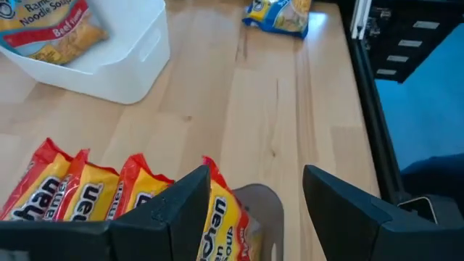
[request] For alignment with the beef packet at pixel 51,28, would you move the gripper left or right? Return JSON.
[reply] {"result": "left"}
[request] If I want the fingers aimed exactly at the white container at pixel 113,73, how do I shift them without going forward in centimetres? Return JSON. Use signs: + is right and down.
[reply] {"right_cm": -15.3, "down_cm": -2.7}
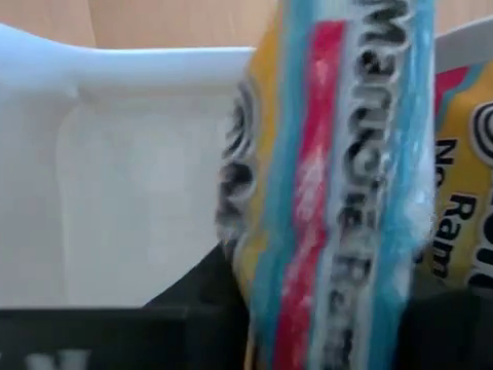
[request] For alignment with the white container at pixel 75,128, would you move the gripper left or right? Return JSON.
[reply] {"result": "left"}
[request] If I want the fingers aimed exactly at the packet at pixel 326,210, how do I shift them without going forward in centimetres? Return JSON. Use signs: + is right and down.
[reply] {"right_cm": 0.3, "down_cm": -3.1}
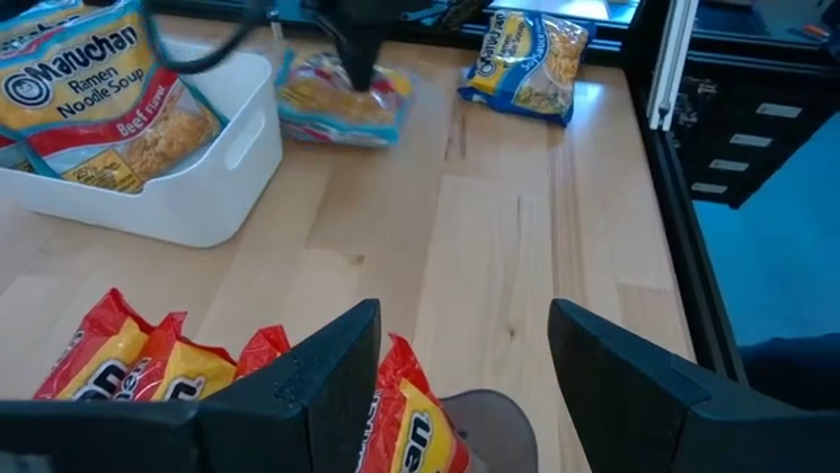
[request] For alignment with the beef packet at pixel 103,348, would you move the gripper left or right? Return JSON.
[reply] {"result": "left"}
